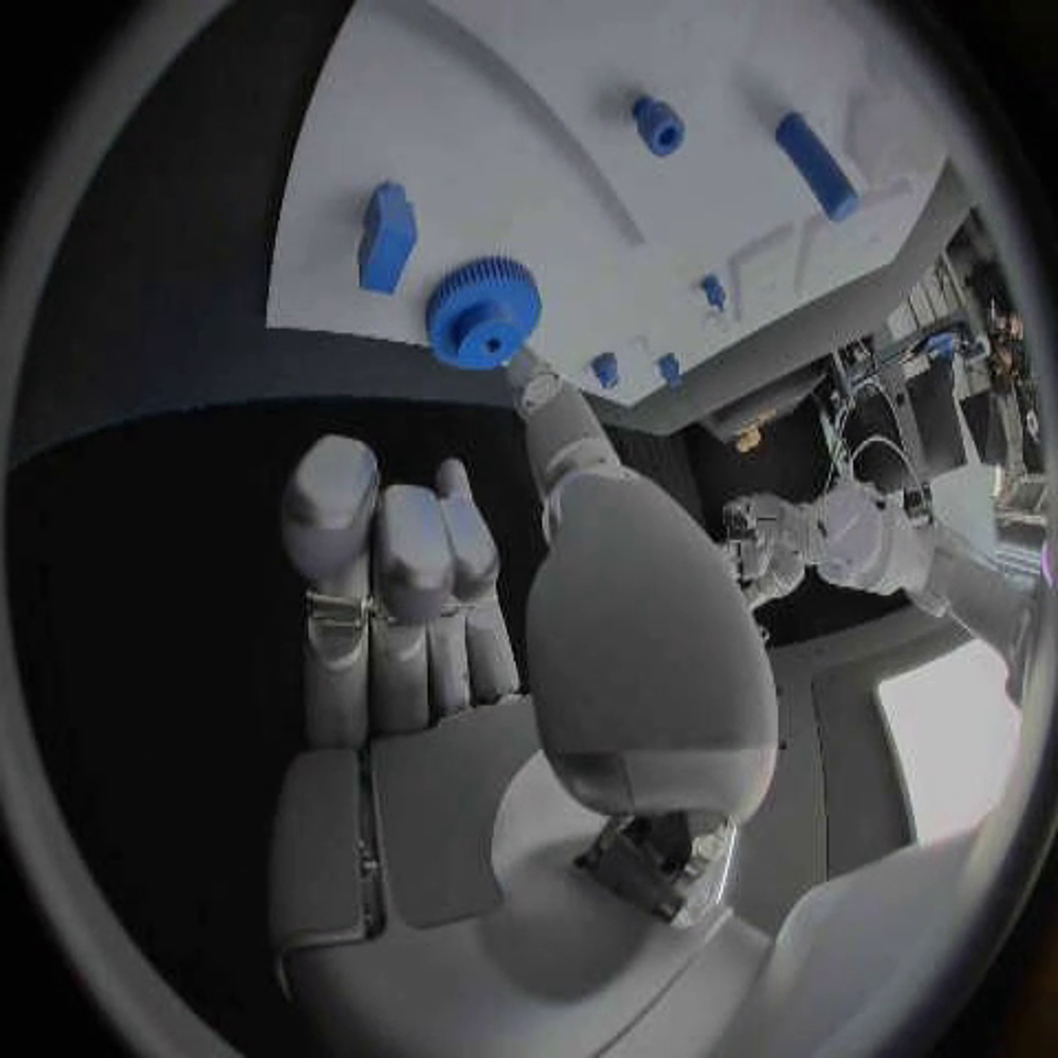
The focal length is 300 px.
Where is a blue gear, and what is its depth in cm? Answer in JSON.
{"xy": [474, 316], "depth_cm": 12.2}
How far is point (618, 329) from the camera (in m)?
0.20
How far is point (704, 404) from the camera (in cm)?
52.9
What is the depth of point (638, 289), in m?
0.16
